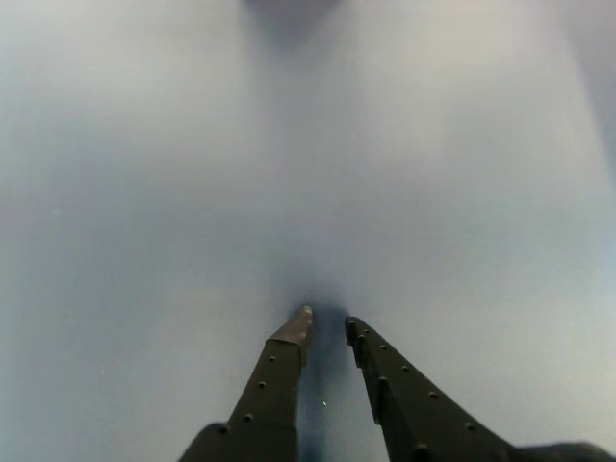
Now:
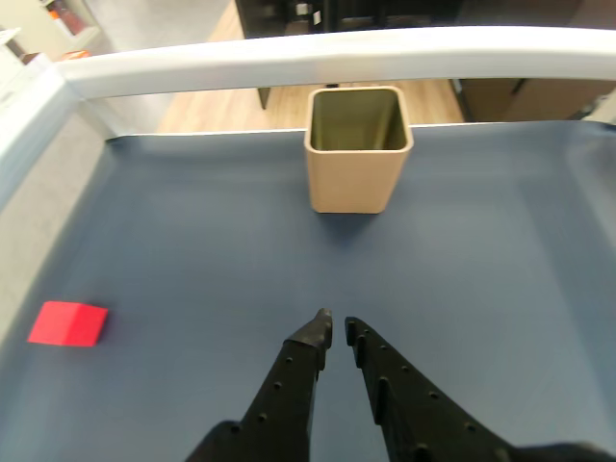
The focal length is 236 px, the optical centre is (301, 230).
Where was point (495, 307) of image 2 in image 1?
[532, 111]
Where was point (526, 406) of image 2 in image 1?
[551, 248]
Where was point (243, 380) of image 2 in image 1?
[127, 248]
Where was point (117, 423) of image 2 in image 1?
out of view
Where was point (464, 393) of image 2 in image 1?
[469, 236]
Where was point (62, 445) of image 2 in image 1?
out of view
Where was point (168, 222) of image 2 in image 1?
out of view
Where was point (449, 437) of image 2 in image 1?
on the gripper
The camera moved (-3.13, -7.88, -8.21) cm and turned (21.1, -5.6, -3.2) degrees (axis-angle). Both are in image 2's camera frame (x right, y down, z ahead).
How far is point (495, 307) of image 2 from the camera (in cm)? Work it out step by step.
Match in image 1: (532, 111)
Lens distortion: small
Without the rotation = (532, 111) rotated by (-21.1, 5.6, 3.2) degrees = (558, 213)
Disparity in y = 213 - 307 = -94 px
Pixels from centre = 213 - 230 = -17 px
Depth = (focal length * move down - pixels from centre * move ahead) / disparity = (236 * (-7.88) - (-17) * (-8.21)) / (-94) = (-1859.68 - 139.57) / (-94) = -1999.25 / (-94) = 21.3 cm
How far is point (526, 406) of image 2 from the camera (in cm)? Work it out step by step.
Match in image 1: (551, 248)
Lens distortion: small
Without the rotation = (551, 248) rotated by (-21.1, 5.6, 3.2) degrees = (640, 371)
Disparity in x = 640 - 526 = 114 px
Pixels from centre = 640 - 301 = 339 px
Depth = (focal length * move right - pixels from centre * move ahead) / disparity = (236 * (-3.13) - 339 * (-8.21)) / 114 = (-738.68 - (-2783.19)) / 114 = 2044.51 / 114 = 17.9 cm
